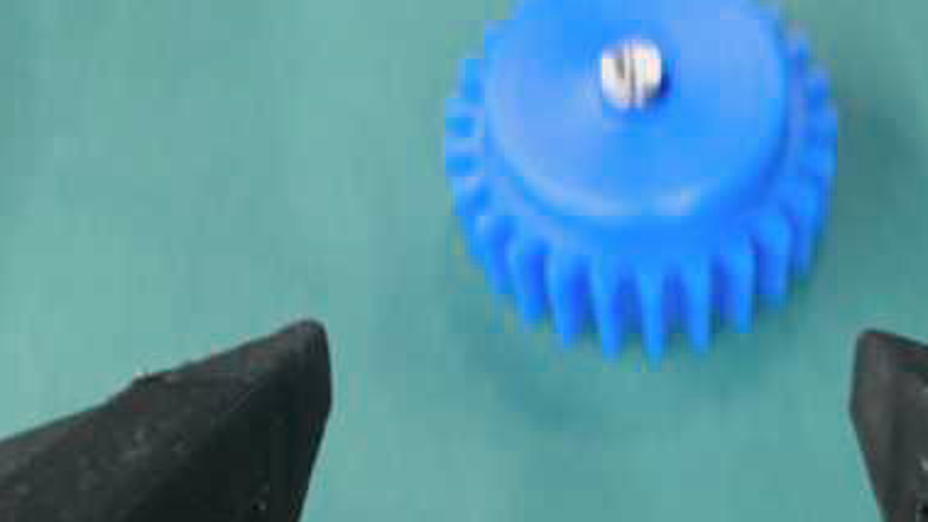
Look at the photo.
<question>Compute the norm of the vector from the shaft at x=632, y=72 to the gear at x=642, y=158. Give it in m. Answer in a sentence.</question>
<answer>Taking depth into account, the shaft at x=632, y=72 and the gear at x=642, y=158 are 0.017 meters apart.</answer>
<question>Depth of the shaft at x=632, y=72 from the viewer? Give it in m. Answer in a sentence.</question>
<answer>The distance between the lens and the shaft at x=632, y=72 is 0.302 meters.</answer>
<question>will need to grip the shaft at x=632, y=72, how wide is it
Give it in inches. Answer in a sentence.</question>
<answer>A gripper closing on the shaft at x=632, y=72 needs an opening of about 0.5 inches.</answer>
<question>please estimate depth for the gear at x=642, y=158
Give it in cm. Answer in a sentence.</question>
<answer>Seen from the camera, the gear at x=642, y=158 lies at a depth of 29.8 centimeters.</answer>
